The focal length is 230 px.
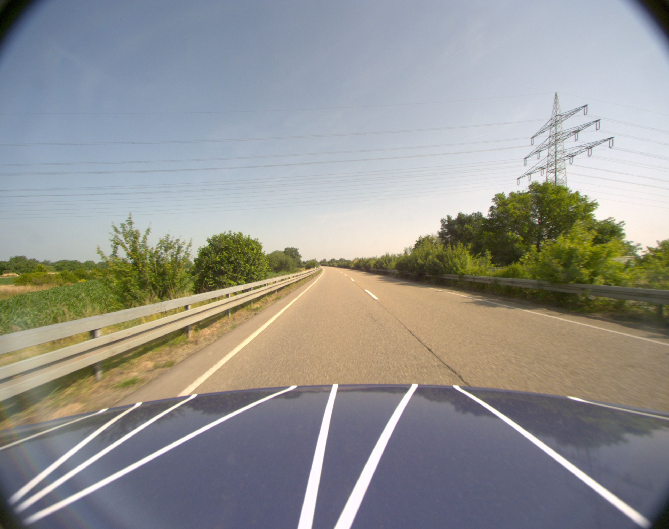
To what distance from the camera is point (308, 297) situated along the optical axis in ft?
40.9

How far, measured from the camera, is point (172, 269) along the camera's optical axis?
10.1 metres

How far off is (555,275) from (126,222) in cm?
1480

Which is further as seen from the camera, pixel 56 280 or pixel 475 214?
pixel 475 214

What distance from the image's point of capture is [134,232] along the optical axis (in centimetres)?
872

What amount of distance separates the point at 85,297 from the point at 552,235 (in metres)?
63.3

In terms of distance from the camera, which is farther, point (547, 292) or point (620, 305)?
point (547, 292)

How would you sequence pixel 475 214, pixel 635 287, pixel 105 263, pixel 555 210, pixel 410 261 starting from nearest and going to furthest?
pixel 635 287 < pixel 105 263 < pixel 410 261 < pixel 555 210 < pixel 475 214

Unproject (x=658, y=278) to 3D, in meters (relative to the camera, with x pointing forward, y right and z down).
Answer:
(5.42, 7.44, 0.26)

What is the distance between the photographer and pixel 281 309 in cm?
920

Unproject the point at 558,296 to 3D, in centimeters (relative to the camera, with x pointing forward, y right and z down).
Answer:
(740, 703, 93)

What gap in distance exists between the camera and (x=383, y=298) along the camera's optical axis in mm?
11083

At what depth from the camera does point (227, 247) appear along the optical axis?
42.2 ft

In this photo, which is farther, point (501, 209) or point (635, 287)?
point (501, 209)

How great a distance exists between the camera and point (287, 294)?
14580mm

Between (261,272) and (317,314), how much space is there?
7.38 meters

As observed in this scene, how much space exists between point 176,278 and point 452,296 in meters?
11.8

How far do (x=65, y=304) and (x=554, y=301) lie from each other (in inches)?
1235

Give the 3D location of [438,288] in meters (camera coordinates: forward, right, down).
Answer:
(14.52, 6.38, 1.31)

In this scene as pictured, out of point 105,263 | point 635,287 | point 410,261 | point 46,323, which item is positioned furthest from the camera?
point 410,261

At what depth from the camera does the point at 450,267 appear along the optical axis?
1373 centimetres

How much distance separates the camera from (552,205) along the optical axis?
38708mm

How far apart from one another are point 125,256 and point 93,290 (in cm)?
2634
